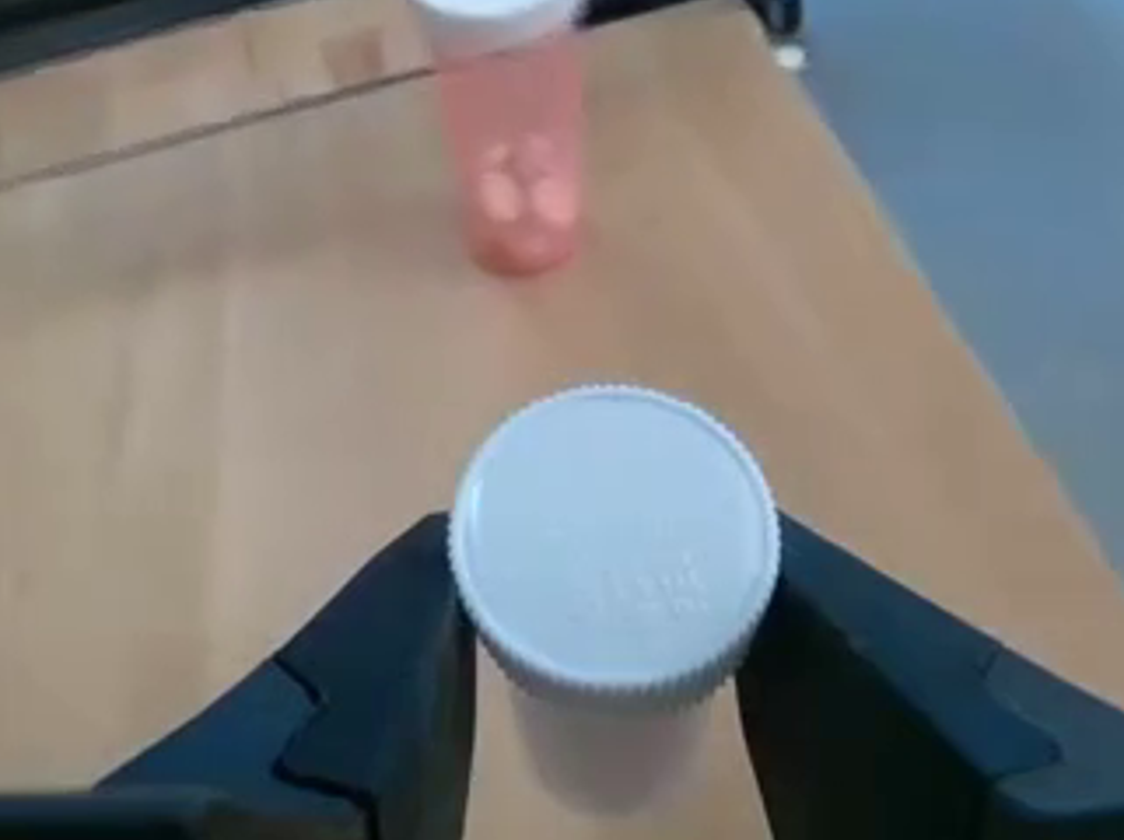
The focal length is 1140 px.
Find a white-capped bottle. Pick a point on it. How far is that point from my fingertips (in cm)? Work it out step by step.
Where the fingertips would meet: pixel (619, 553), depth: about 10.9 cm
White-capped bottle: pixel (614, 565), depth: about 8.7 cm
Forward = object depth - fingertip depth = 8.7 - 10.9 = -2.2 cm
Right of the fingertips: about -0.3 cm
Down from the fingertips: about -0.3 cm
Total distance = sqrt(forward^2 + right^2 + down^2) = sqrt((-2.2)^2 + (-0.3)^2 + (-0.3)^2) = 2.2 cm
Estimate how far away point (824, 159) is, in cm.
21.7
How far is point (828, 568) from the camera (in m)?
0.091
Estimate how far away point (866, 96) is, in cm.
158.6
